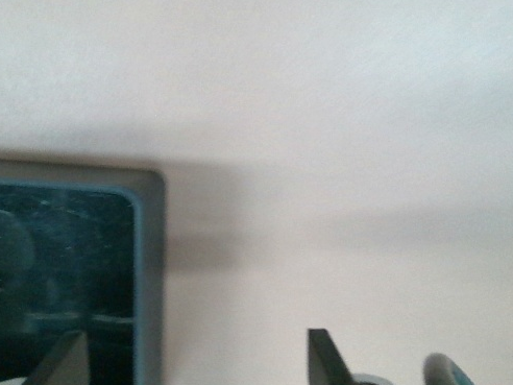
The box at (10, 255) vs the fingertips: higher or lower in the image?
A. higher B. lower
A.
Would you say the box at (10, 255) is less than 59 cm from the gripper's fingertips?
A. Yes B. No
A.
